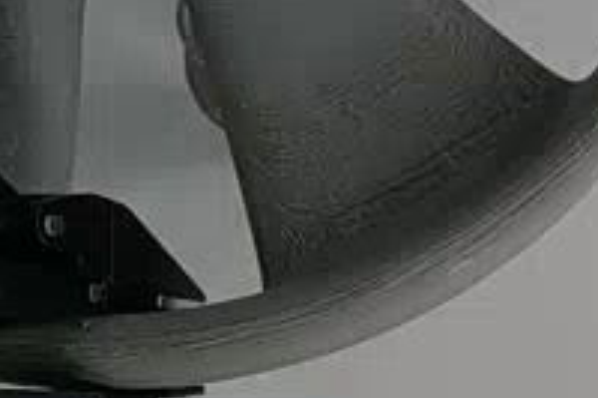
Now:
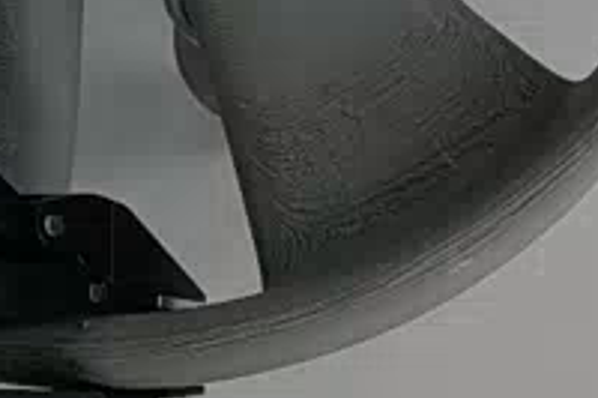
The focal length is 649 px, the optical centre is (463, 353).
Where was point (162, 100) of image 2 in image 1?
[164, 107]
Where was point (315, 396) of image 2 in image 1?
[313, 394]
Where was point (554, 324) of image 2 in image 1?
[544, 324]
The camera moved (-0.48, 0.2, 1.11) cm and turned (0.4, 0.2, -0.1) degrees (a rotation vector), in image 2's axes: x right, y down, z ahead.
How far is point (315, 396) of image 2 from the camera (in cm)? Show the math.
Match in image 1: (313, 394)
Lens distortion: small
Corrected for the turn = (313, 394) rotated by (-0.4, -0.2, 0.1) degrees = (310, 398)
Shift in x = 310 − 315 = -5 px, too small to triangulate
Depth ≈ 34.1 cm
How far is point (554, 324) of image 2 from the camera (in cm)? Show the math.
Match in image 1: (544, 324)
Lens distortion: small
Corrected for the turn = (544, 324) rotated by (-0.4, -0.2, 0.1) degrees = (542, 329)
Shift in x = 542 − 554 = -12 px
Pixels from centre = 542 − 463 = 79 px
Depth = (focal length × move right − pixels from centre × move ahead) ÷ shift = (649 × (-0.48) − 79 × 1.11) ÷ (-12) = (-311.52 − 87.69) ÷ (-12) = -399.21 ÷ (-12) = 33.3 cm
